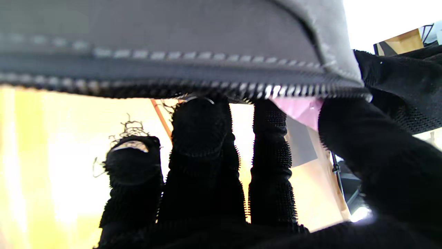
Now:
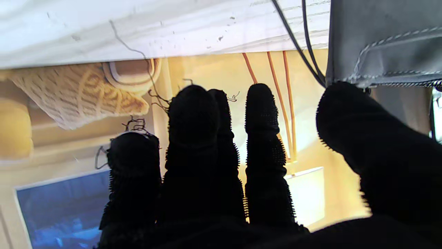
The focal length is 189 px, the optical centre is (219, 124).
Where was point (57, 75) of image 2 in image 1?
out of view
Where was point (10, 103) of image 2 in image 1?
out of view
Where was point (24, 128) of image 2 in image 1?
out of view
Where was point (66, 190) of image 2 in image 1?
out of view
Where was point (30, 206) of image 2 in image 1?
out of view
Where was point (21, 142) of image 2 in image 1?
out of view
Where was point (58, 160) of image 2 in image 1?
out of view
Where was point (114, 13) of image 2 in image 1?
out of view
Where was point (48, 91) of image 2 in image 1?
out of view
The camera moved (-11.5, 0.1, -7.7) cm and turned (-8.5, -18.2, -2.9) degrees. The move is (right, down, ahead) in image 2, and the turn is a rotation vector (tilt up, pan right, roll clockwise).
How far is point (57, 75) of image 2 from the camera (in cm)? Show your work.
In image 1: out of view, so can't triangulate
Depth by eye ≈ 42.9 cm
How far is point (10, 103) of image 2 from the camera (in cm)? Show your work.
In image 1: out of view, so can't triangulate
Depth by eye ≈ 39.7 cm
